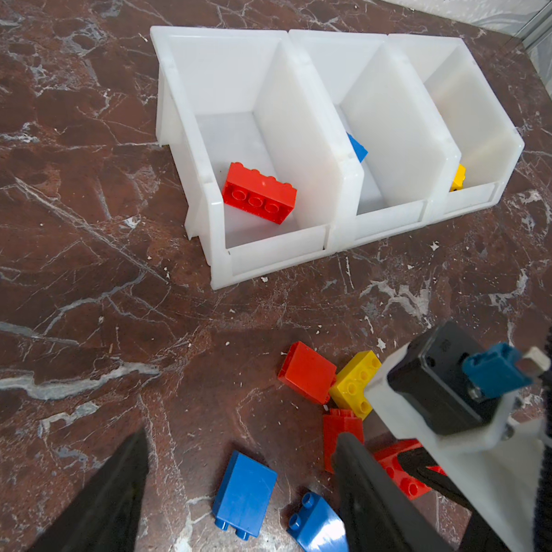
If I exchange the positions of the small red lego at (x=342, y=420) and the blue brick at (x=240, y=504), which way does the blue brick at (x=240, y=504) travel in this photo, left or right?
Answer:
right
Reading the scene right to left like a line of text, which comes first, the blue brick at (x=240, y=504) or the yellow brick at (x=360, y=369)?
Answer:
the yellow brick
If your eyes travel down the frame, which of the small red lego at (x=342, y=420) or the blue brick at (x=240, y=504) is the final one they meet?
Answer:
the blue brick
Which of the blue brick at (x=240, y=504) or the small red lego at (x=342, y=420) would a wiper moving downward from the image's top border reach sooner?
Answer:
the small red lego
